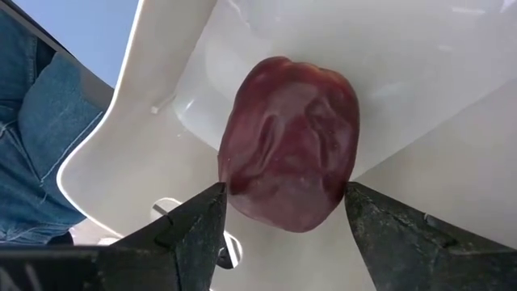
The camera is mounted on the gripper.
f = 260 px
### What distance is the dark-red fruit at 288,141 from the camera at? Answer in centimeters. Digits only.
10.9

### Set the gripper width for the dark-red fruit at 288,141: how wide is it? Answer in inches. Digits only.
2.3

